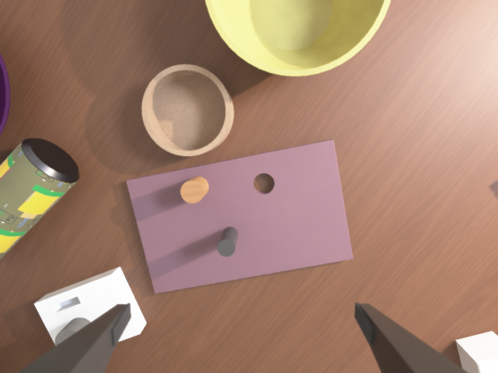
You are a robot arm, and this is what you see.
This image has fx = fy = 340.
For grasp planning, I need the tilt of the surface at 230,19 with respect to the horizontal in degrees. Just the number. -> 64
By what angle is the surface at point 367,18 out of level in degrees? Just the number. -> 70
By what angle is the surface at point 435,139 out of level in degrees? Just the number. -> 0
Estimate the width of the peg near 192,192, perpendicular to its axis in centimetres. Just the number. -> 2.0
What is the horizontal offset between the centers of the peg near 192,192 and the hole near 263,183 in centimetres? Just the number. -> 6.1
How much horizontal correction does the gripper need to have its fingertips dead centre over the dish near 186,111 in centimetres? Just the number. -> 11.8
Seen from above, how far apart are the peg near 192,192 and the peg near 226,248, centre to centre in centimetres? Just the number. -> 5.4
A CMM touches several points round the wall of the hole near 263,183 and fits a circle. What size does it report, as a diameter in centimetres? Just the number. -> 2.0
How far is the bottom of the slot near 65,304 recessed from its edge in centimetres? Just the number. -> 1.4
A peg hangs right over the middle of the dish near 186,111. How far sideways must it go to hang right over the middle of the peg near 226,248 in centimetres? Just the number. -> 11.8
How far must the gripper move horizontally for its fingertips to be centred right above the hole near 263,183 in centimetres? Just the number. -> 4.2
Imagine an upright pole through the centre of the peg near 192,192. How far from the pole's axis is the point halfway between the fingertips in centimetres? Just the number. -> 6.2
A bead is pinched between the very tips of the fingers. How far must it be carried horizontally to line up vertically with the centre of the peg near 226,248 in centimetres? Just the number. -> 2.2
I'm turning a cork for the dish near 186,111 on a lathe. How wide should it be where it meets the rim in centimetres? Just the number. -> 6.6
